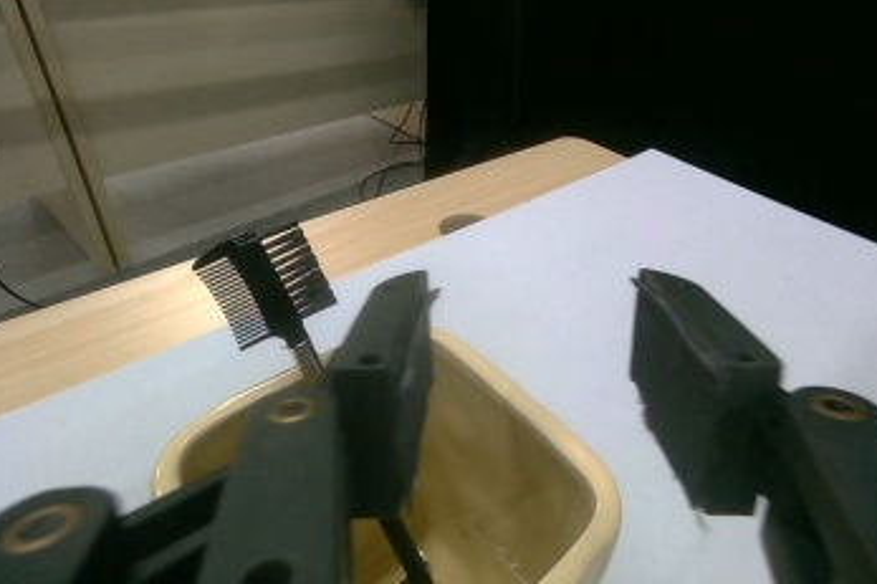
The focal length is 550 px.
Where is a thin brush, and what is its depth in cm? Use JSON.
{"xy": [266, 281], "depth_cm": 12.6}
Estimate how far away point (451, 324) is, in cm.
32.3
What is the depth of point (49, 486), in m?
0.219
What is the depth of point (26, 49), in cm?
98.4
